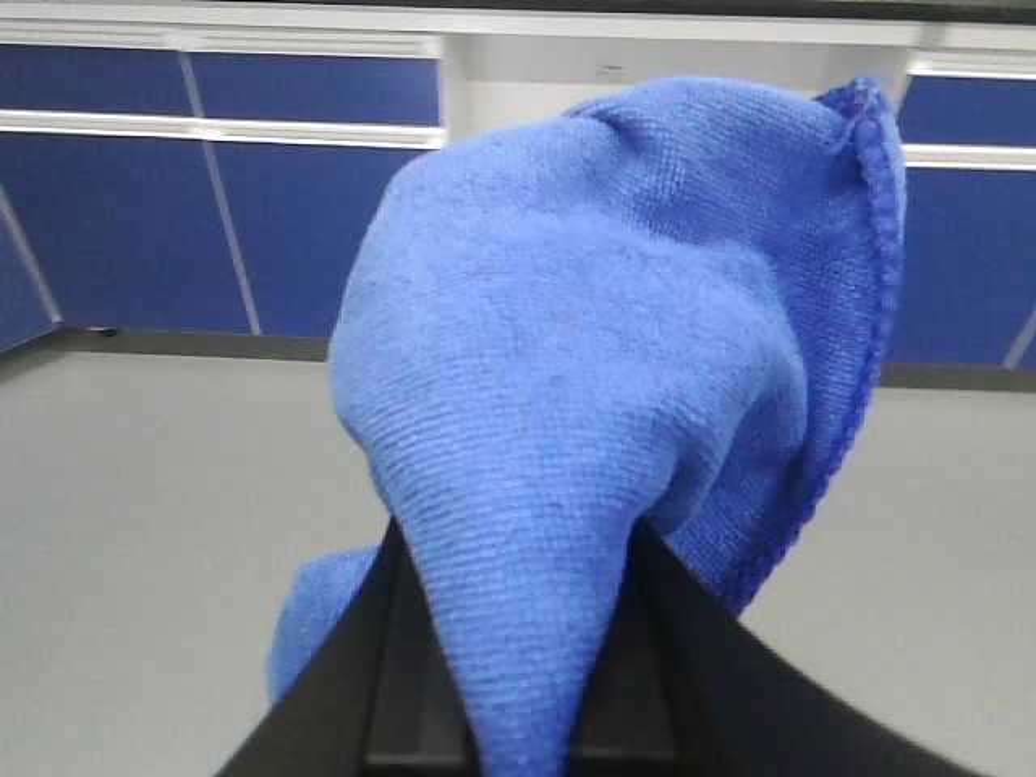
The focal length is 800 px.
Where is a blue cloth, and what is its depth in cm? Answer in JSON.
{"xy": [617, 311], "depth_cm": 11.2}
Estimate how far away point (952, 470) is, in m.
1.457
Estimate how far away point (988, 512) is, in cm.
138.7
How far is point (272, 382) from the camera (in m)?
1.615
